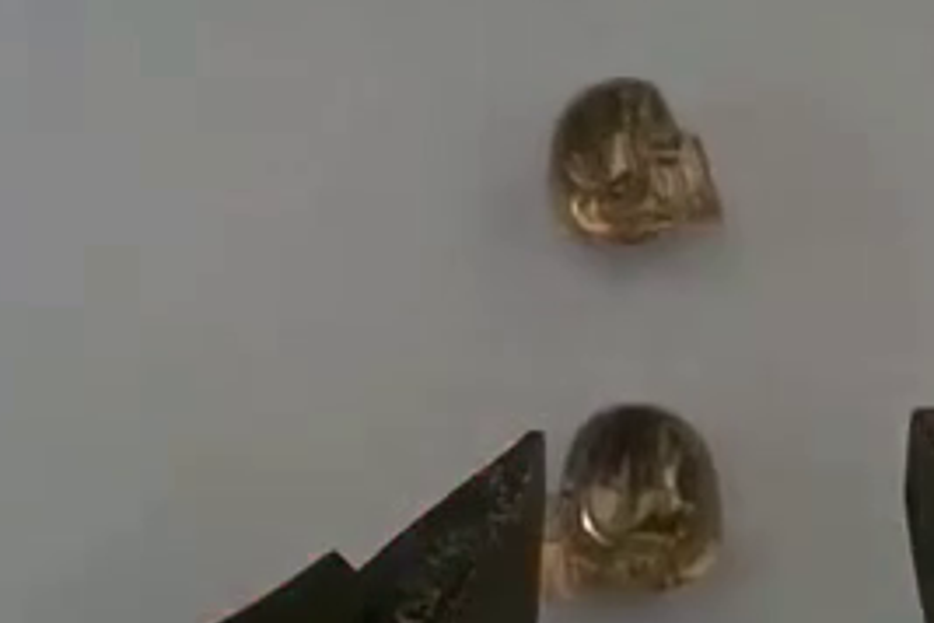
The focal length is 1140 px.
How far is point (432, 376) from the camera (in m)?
0.146
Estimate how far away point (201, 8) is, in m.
0.169
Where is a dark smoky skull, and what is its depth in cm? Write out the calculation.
Position in the image: (631, 169)
Edges: (603, 86), (649, 241)
Apparent size = √((649 − 603)² + (241 − 86)²) = 162 px
True size ≈ 2.1 cm
Depth = focal length × true size ÷ apparent size = 1140 × 2.1 ÷ 162 = 14.8 cm
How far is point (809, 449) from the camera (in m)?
0.141
